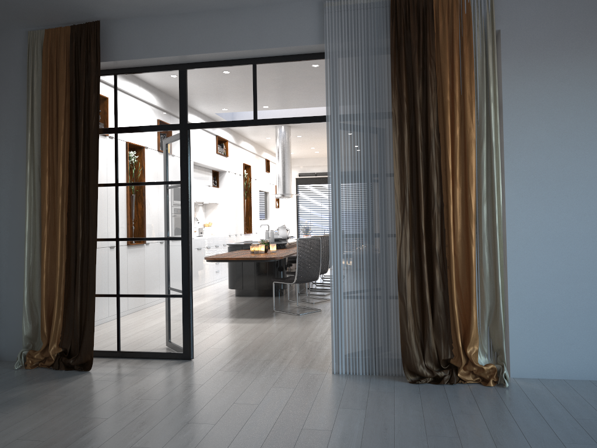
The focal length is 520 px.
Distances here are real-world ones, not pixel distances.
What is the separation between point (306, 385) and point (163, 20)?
3313 mm

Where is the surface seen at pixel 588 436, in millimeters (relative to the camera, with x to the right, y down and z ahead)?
(1621, 1263, 2889)

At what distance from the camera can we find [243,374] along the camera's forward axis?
4.19 metres

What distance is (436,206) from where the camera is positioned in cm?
399

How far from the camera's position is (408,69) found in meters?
4.07

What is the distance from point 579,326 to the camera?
390 cm

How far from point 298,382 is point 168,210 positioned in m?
1.94

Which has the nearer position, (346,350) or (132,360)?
(346,350)

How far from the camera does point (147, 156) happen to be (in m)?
4.79

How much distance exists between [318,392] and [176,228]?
1976 millimetres

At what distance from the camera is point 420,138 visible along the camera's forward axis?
13.1ft

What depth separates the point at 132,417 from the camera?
3.30 m

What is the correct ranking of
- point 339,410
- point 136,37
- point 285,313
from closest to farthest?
point 339,410 < point 136,37 < point 285,313

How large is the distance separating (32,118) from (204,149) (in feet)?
18.0

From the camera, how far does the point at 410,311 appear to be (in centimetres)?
391

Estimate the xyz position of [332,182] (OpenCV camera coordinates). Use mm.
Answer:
(275, -226, 4235)

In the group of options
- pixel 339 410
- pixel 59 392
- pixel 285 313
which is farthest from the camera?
pixel 285 313

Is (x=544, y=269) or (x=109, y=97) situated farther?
(x=109, y=97)

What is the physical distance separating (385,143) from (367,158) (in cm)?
19

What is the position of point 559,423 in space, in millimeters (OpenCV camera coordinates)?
(1560, 1269, 3084)

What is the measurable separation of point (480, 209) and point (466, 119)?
0.70 metres

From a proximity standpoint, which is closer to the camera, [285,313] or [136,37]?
[136,37]

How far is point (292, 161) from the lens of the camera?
56.8ft
